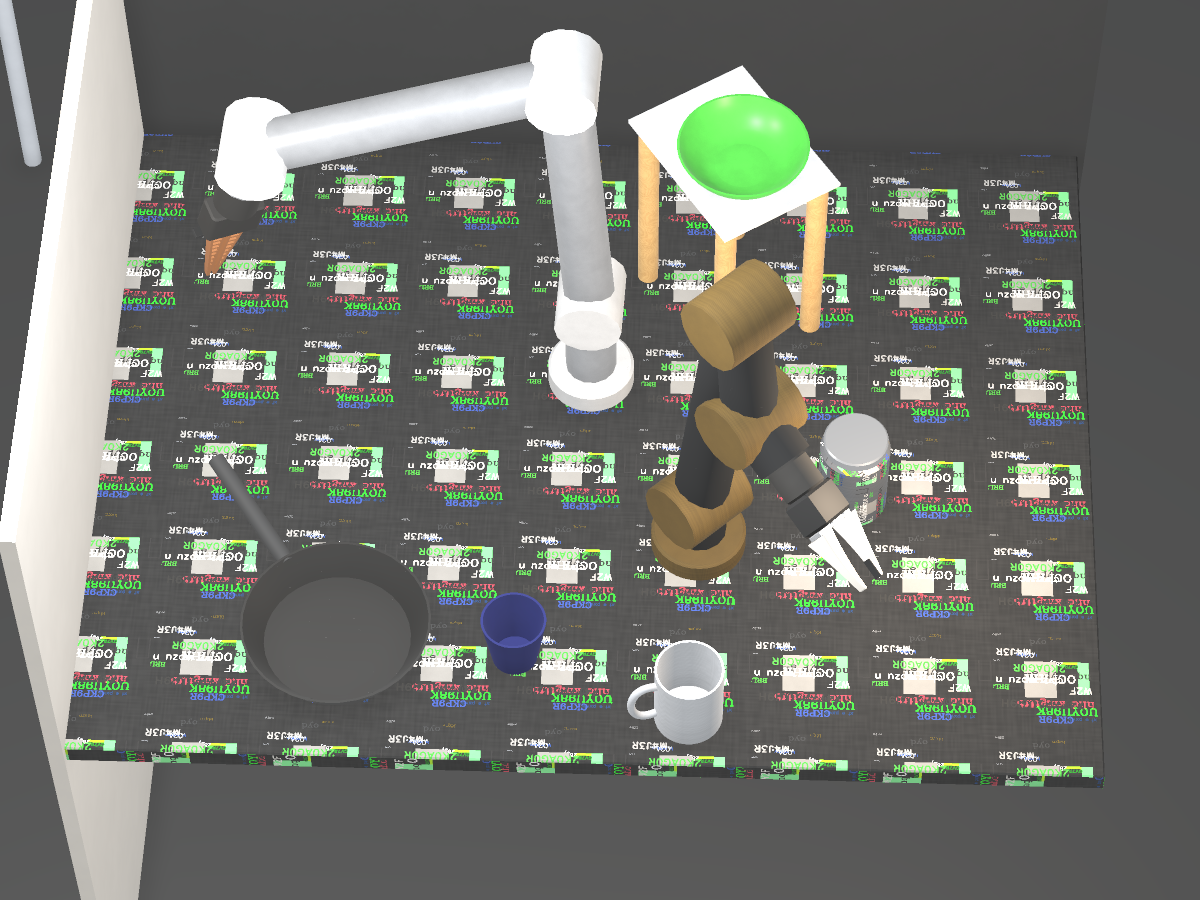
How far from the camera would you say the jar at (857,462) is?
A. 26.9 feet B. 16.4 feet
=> B
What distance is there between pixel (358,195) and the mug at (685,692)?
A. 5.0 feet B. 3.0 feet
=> B
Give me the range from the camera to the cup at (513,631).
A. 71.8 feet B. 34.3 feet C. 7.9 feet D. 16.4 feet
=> D
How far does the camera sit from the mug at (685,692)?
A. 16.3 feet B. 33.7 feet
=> A
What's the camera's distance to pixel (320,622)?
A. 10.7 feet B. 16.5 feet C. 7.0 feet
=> B
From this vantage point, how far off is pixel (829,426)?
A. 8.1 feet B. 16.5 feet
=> B
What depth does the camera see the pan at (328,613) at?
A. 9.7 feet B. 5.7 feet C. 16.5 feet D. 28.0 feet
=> C
